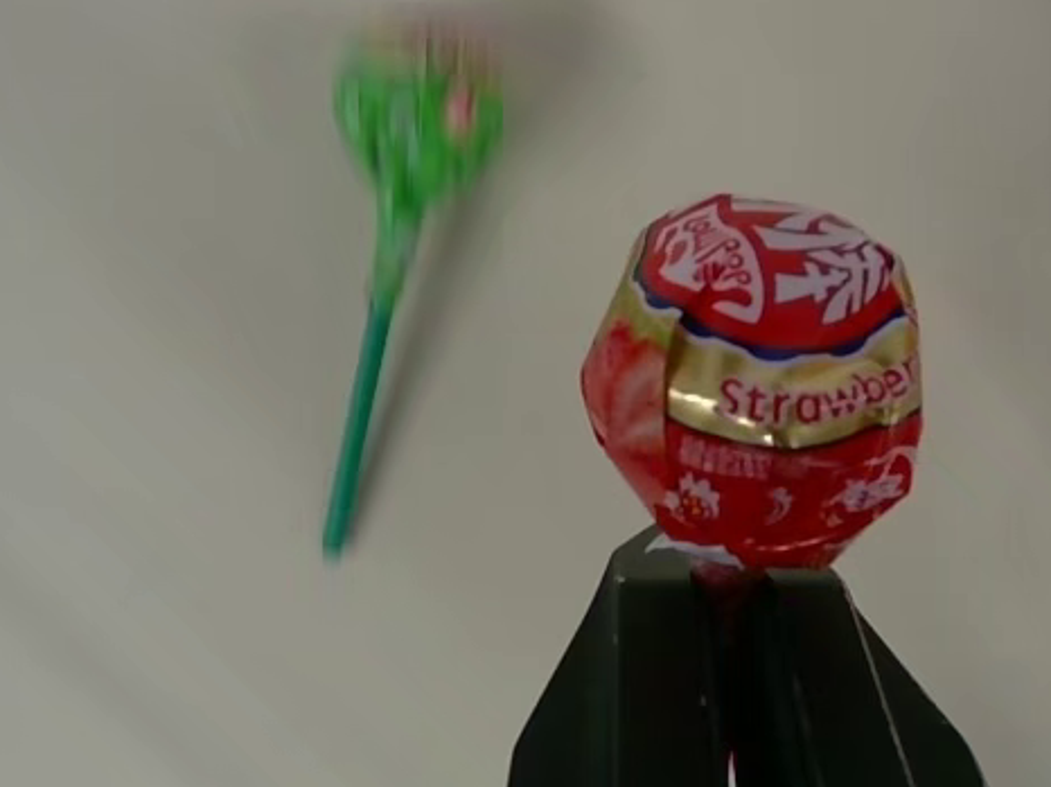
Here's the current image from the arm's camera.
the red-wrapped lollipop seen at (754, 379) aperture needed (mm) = 29
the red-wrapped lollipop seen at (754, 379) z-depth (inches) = 2.7
